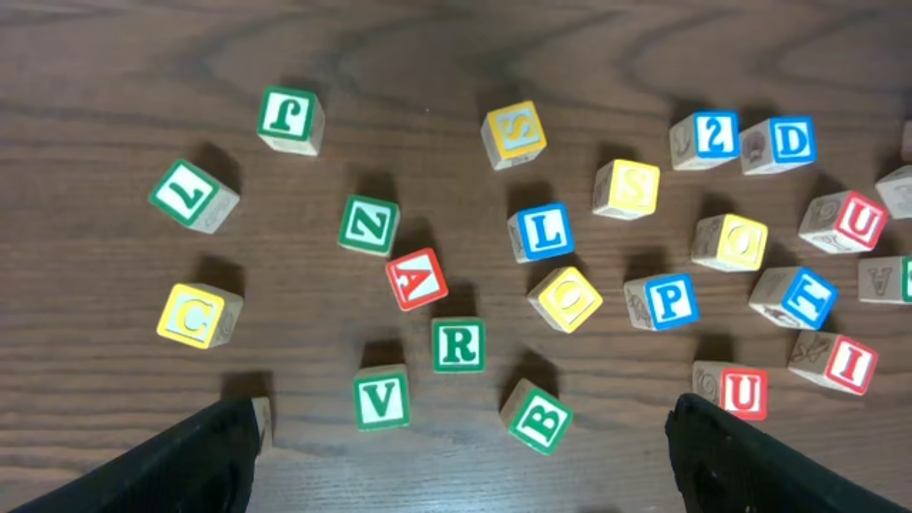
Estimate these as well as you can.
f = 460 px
Question: Is the width of the yellow-faced cube at (565, 298) greater than 1 cm? (yes/no)
Answer: Yes.

Question: To be centred horizontally in the shot, must the light-wood cube at (831, 361) move to the right or to the left?
Answer: Left.

Question: Horizontally in the image, is the light-wood cube at (831, 361) on the left or the right of the yellow-faced cube at (565, 298)?
Answer: Right.

